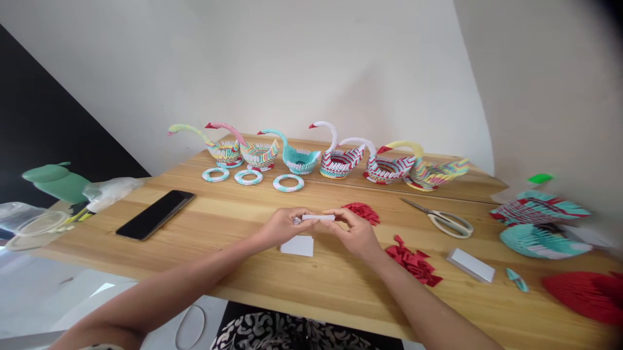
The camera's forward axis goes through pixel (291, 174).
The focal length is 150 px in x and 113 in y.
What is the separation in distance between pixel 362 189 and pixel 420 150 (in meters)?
0.221

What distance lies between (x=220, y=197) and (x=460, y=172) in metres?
0.712

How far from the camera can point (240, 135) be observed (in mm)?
494

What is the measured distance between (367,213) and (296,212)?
22.9cm

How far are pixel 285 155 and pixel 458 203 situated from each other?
0.561 meters

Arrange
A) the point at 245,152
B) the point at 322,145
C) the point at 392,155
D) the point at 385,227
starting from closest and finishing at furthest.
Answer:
the point at 385,227 → the point at 245,152 → the point at 392,155 → the point at 322,145

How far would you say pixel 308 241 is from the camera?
1.046ft

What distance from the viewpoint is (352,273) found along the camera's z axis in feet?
0.944

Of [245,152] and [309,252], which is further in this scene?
[245,152]

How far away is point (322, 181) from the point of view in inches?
21.30

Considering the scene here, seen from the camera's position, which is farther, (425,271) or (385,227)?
(385,227)

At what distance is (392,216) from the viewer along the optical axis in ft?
1.337

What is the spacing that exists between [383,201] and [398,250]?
175 millimetres

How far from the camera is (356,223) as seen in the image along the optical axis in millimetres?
260

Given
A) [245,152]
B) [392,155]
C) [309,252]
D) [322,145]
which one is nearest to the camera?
[309,252]

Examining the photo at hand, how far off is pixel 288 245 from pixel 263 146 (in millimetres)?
449

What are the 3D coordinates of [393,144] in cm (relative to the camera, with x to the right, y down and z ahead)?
(29.9, -11.5, 44.7)

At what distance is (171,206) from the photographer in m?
0.521

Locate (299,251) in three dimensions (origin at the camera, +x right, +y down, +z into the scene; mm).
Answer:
(16, 200, 296)

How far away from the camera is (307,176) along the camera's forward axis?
593 millimetres

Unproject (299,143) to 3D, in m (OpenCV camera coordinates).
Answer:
(0.042, -0.198, 0.736)

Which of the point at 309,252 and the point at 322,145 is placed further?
the point at 322,145

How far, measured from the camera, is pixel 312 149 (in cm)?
76.2
